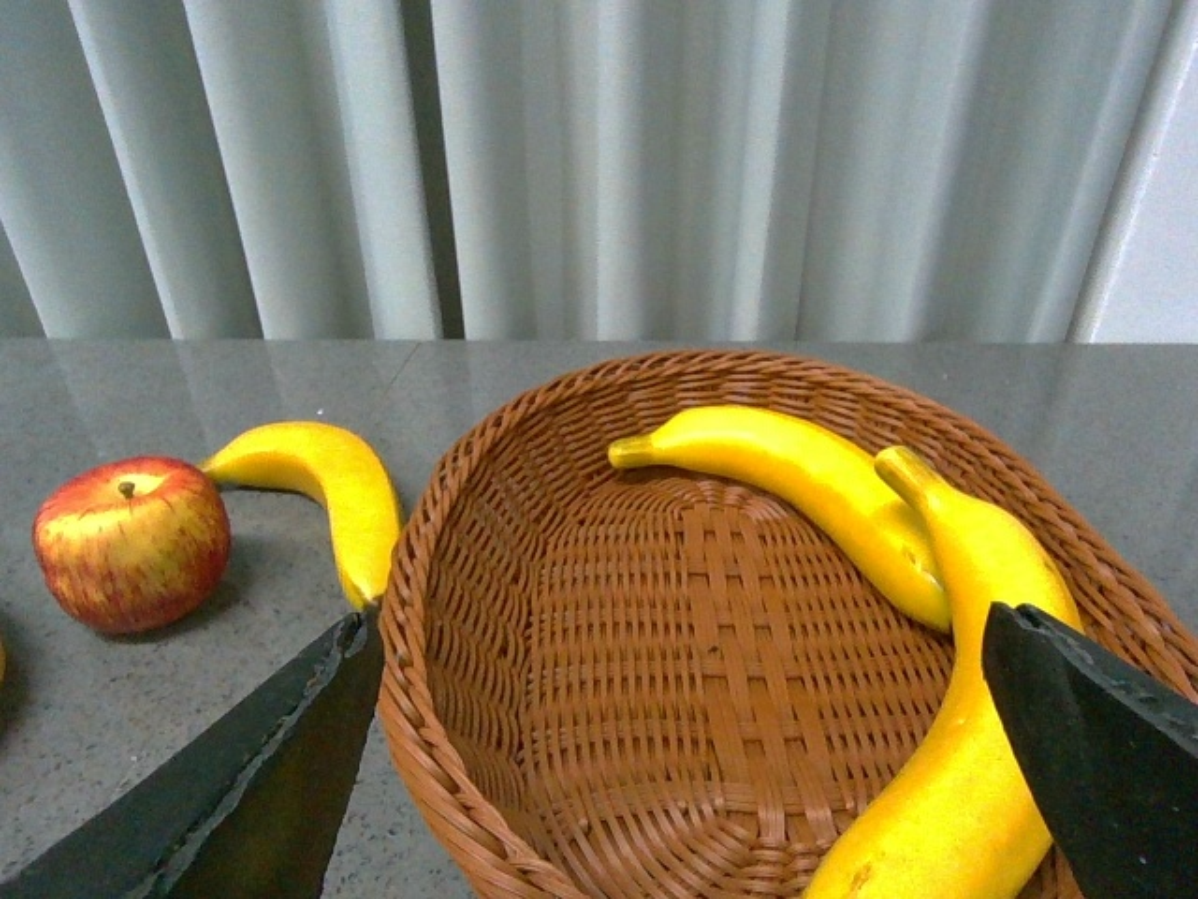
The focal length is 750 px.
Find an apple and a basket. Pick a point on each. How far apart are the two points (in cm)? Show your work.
Apple: at (131, 538), depth ≈ 30.2 cm
Basket: at (650, 692), depth ≈ 27.9 cm
Gap across the image ≈ 21.7 cm
Depth gap = 30.2 − 27.9 = 2.3 cm
Straight-line distance = √(gap across the image² + depth gap²) = √(21.7² + 2.3²) = 21.8 cm
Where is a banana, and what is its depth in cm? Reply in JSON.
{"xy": [319, 459], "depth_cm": 39.1}
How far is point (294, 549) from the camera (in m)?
0.38
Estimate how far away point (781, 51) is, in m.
0.52
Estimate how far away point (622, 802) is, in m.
0.24
